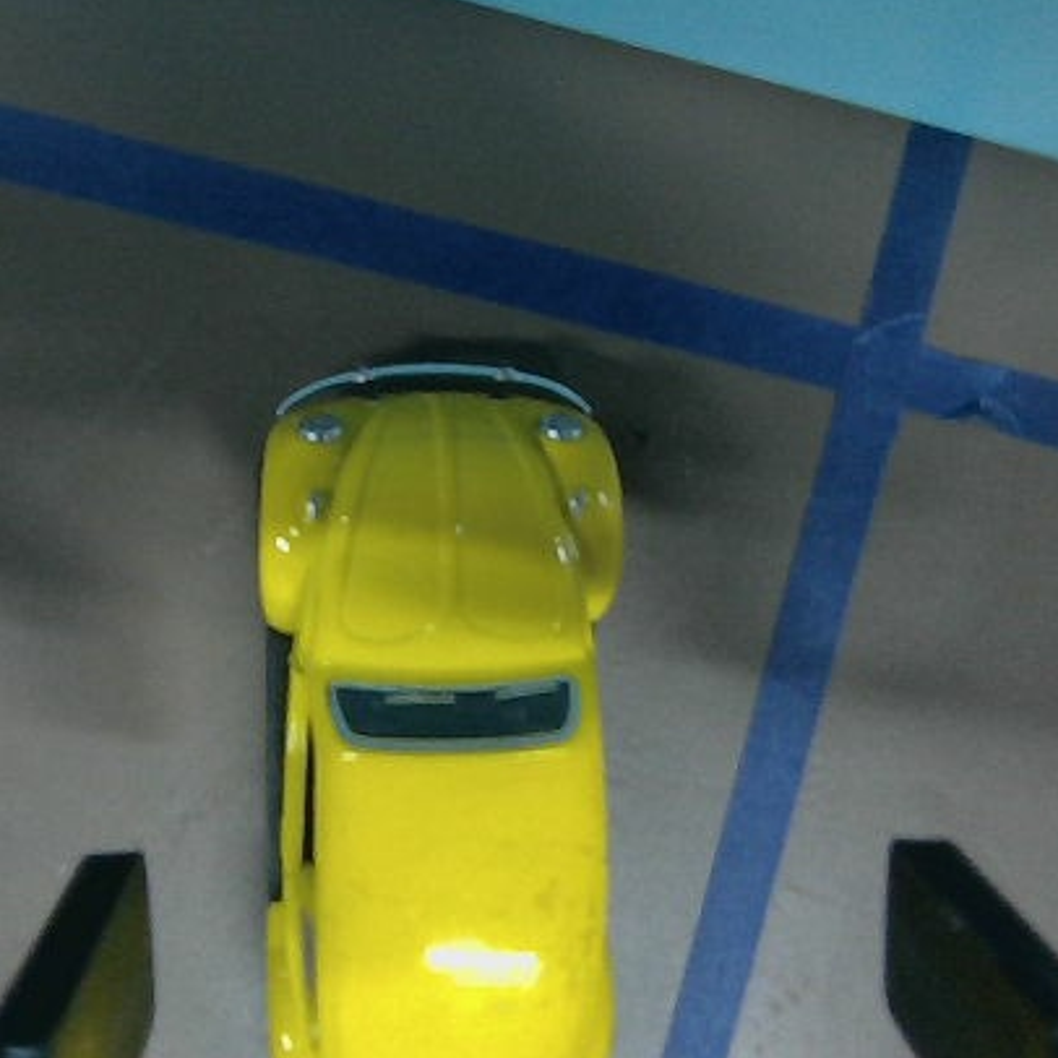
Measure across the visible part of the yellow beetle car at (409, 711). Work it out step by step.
Physical size ≈ 4.1 cm
Opposite edges: (282, 711), (600, 711)
Apparent size = 600 - 282 = 318 px
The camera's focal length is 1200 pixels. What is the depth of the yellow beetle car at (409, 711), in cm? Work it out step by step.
Depth = focal length · physical size / apparent size = 1200 · 4.1 / 318 = 15.5 cm
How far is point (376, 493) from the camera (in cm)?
15.2
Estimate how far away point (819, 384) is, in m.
0.180
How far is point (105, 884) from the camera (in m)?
0.136
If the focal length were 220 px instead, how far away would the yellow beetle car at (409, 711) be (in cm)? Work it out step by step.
Depth = focal length · physical size / apparent size = 220 · 4.1 / 318 = 2.8 cm
